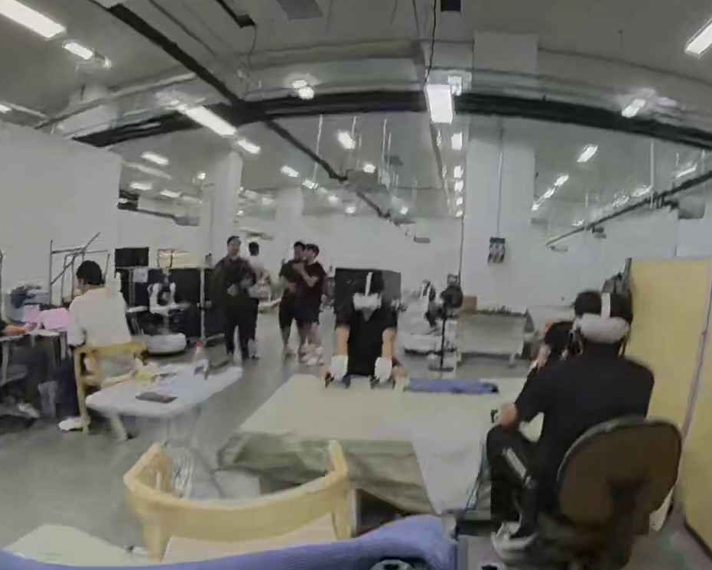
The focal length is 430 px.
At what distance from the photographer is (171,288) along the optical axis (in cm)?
620.5

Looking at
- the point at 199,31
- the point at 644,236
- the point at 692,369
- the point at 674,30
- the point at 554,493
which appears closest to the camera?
the point at 554,493

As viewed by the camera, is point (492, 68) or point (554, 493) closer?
point (554, 493)

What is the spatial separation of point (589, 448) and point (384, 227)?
704.3 centimetres

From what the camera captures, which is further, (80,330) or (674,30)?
(674,30)

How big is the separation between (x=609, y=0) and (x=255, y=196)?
6.85 m

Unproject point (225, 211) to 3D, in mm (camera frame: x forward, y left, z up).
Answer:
(8138, 2497, 1425)

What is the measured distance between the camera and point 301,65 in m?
6.24

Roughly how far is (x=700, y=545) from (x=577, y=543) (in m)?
0.97

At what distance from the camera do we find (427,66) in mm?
5480

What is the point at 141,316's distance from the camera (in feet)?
19.45

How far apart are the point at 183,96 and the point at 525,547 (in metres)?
7.95

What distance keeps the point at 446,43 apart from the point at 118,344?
21.555ft

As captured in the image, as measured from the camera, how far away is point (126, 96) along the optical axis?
6826mm

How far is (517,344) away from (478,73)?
4147 millimetres

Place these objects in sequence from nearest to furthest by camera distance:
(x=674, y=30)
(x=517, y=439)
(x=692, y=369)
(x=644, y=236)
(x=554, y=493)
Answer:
1. (x=554, y=493)
2. (x=517, y=439)
3. (x=692, y=369)
4. (x=644, y=236)
5. (x=674, y=30)

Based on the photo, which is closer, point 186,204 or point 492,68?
point 492,68

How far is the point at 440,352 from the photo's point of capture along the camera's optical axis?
582.9 centimetres

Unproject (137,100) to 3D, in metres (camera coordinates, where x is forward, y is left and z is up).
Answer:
(7.033, 4.072, 3.395)

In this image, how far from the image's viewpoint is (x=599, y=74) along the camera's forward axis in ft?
19.67

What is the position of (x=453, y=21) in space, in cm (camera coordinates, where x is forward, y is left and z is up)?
(601.1, -127.6, 419.2)

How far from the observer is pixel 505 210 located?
19.779ft

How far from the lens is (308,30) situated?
21.271ft
